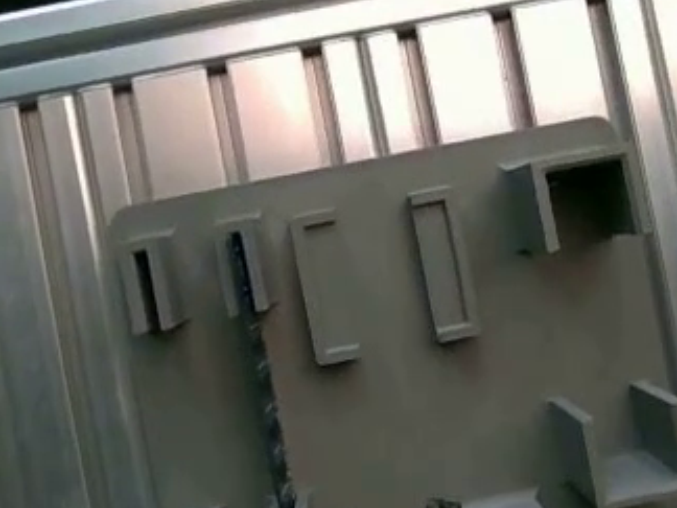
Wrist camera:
depth of pixel x=159, y=159
In mm, please. Tell me briefly. Around 336 millimetres.
Give me the depth of pixel x=542, y=118. In mm, please. Tell me briefly. Maybe 338 millimetres.
Please determine how far apart pixel x=159, y=159 and pixel x=331, y=325 are. In mm, please. Tell me briefly. 97 millimetres
What's the z-distance of pixel x=331, y=325 from the camera in mm? Answer in a sentence. The depth is 325 millimetres.
I want to know how far pixel x=53, y=444 is from the camera. In mm, please. Tell me briefly. 339 millimetres.
In three-dimensional space, how far apart are pixel x=53, y=444 and pixel x=249, y=120 in mm? Answer in a sentence. They're about 154 millimetres apart.
